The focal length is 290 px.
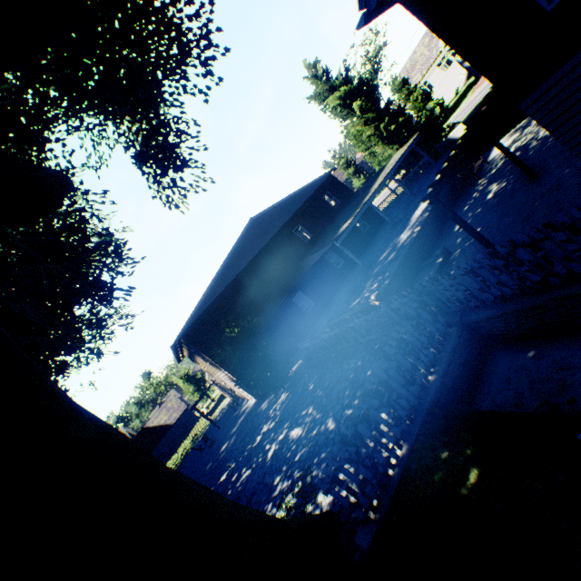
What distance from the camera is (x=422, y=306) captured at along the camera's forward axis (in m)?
6.96

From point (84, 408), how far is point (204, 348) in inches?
619

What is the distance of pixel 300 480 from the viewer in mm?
8148

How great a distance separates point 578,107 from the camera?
5.15 metres

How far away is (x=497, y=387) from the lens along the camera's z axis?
614cm

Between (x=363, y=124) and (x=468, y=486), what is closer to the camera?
(x=468, y=486)

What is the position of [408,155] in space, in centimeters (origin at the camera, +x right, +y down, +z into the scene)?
(1177, -1349, 2908)

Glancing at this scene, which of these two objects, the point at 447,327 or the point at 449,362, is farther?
the point at 447,327

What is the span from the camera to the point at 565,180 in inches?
362

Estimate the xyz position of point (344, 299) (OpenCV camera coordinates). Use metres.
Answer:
(3.66, 0.58, 19.70)

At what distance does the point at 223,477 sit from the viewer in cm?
1505

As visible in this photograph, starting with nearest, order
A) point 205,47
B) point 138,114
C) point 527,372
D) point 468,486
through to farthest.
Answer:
point 468,486 < point 527,372 < point 205,47 < point 138,114

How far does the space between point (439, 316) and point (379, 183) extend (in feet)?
58.7

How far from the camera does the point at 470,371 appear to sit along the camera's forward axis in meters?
6.62

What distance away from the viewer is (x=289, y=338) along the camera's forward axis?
21406 mm

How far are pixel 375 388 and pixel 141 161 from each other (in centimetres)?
1360

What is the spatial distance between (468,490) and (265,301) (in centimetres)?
1829

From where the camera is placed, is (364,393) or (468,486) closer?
(468,486)

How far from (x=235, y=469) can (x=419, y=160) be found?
29620 millimetres

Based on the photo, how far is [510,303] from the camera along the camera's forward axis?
593 cm

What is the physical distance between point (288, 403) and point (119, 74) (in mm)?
16957

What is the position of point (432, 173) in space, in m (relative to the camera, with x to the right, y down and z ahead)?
(11.68, -9.59, 23.89)

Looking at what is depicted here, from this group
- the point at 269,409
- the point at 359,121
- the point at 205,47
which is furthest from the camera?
the point at 359,121
